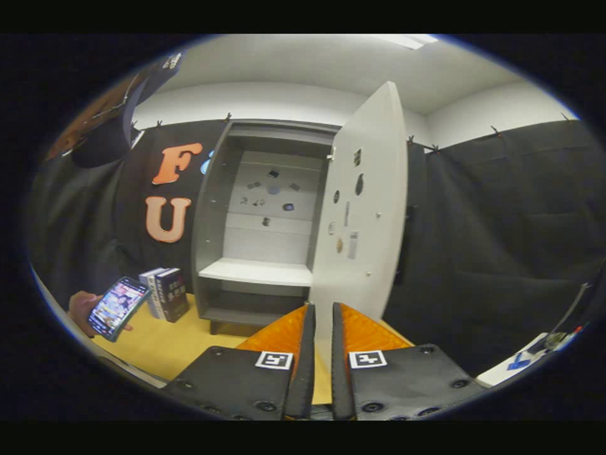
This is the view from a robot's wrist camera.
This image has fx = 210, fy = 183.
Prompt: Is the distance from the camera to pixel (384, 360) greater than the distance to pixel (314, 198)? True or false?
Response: false

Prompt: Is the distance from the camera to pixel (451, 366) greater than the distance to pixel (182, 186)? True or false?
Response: false

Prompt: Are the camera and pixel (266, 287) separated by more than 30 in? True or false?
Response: true

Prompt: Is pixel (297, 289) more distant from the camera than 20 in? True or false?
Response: true

